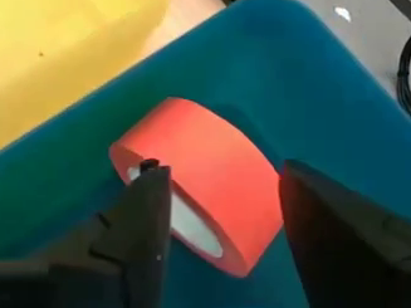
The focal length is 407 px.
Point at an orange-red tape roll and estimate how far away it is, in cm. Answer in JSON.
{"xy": [202, 174], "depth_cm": 11.3}
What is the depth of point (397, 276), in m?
0.055
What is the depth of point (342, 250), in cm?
7.1
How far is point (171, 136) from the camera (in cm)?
11.8
